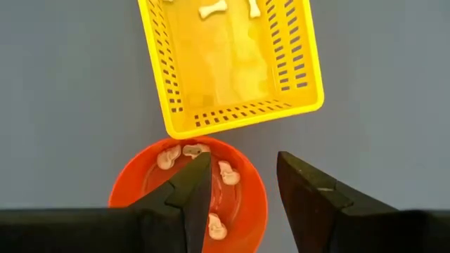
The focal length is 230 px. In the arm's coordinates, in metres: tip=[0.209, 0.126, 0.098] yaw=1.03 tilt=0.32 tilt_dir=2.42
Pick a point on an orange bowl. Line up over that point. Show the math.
Orange bowl: at (239, 204)
Going straight down, the gripper lands at: (232, 147)
Gap right in the picture: about 0.009 m
Gap up in the picture: about -0.056 m
Picture right, in the arm's axes = (cos(yaw), sin(yaw)) = (cos(1.03), sin(1.03)) = (0.515, 0.857)
Picture up, in the arm's axes = (-sin(yaw), cos(yaw)) = (-0.857, 0.515)
Move = gap right * picture right + gap up * picture up = 0.009 * (0.515, 0.857) + (-0.056) * (-0.857, 0.515) = (0.053, -0.021) m
Goal = tip + move = (0.209, 0.126) + (0.053, -0.021) = (0.262, 0.105) m
Distance to move = sqrt(0.053^2 + (-0.021)^2) = 0.057 m
Lined up before the move (within 0.02 m)? 0.057 >= 0.02, so no
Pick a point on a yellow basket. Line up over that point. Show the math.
Yellow basket: at (232, 67)
Going straight down, the gripper lands at: (232, 147)
Gap right in the picture: about 0.003 m
Gap up in the picture: about 0.068 m
Picture right, in the arm's axes = (cos(yaw), sin(yaw)) = (cos(1.03), sin(1.03)) = (0.515, 0.857)
Picture up, in the arm's axes = (-sin(yaw), cos(yaw)) = (-0.857, 0.515)
Move = gap right * picture right + gap up * picture up = 0.003 * (0.515, 0.857) + 0.068 * (-0.857, 0.515) = (-0.057, 0.038) m
Goal = tip + move = (0.209, 0.126) + (-0.057, 0.038) = (0.152, 0.164) m
Distance to move = sqrt((-0.057)^2 + 0.038^2) = 0.069 m
Lined up before the move (within 0.02 m)? 0.069 >= 0.02, so no
